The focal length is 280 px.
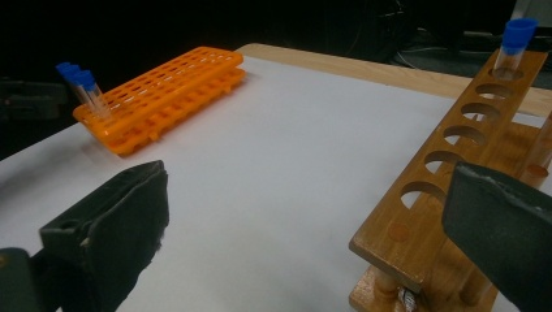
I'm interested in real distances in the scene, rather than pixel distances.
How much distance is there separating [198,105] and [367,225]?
345 millimetres

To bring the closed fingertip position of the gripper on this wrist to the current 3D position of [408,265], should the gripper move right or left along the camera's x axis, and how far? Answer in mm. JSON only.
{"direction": "right", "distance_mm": 49}

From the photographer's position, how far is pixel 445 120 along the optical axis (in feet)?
0.621

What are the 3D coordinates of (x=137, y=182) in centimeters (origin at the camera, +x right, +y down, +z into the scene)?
(-3.6, 0.7, 7.3)

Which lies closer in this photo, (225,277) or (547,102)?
(225,277)

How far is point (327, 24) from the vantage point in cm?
144.9

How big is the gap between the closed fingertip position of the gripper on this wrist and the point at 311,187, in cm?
17.2

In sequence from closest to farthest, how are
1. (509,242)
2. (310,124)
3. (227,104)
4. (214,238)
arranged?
(509,242) → (214,238) → (310,124) → (227,104)

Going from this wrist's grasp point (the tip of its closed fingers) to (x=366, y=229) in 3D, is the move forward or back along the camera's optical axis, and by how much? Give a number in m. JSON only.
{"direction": "forward", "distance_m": 0.028}

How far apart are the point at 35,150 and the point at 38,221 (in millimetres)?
184

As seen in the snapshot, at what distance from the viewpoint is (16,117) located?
11.93 inches

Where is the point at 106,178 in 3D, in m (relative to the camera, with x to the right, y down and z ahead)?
(-0.212, 0.029, 0.352)

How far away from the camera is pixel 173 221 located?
0.279 m

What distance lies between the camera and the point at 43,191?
1.163ft

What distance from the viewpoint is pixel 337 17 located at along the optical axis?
1.422m

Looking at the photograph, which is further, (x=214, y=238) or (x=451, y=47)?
(x=451, y=47)

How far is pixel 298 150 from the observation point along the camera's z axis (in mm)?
326

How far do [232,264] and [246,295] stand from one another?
0.030 metres

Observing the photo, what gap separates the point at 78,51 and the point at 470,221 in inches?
33.30

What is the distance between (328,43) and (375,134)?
133.1 cm

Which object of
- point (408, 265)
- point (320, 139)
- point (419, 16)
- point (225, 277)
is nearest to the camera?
point (408, 265)

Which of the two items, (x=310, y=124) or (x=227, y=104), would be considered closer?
(x=310, y=124)

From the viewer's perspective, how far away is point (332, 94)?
0.402 metres

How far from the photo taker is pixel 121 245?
0.211 ft

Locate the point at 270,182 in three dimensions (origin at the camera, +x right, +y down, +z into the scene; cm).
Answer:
(-0.6, 2.8, 29.5)

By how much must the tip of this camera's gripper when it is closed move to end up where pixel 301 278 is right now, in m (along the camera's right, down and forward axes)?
(0.011, 0.087, 0.101)

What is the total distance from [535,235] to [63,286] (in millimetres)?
98
